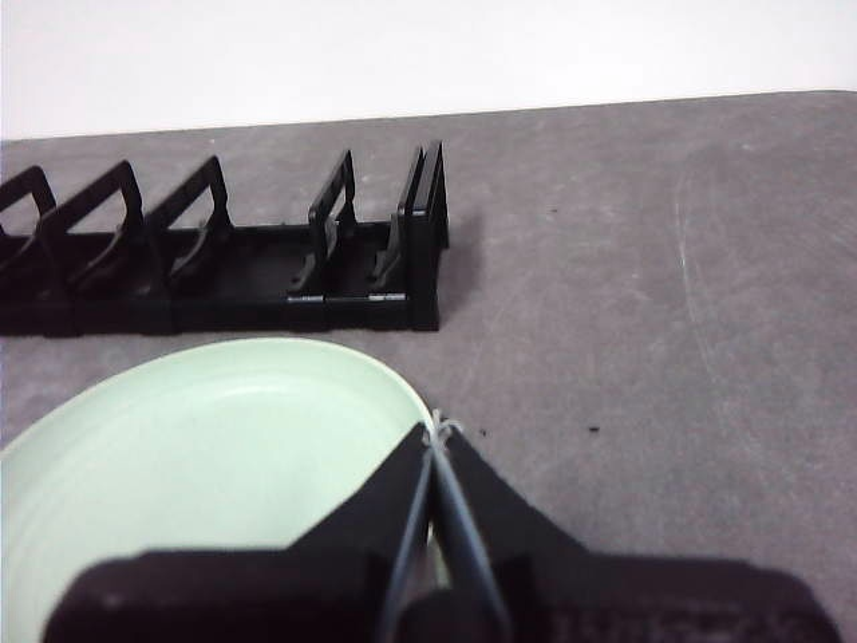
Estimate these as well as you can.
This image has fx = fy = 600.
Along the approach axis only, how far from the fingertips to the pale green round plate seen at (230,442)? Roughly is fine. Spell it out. one hundred twenty-nine millimetres
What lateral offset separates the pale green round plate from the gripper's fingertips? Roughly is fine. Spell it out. left by ninety-seven millimetres
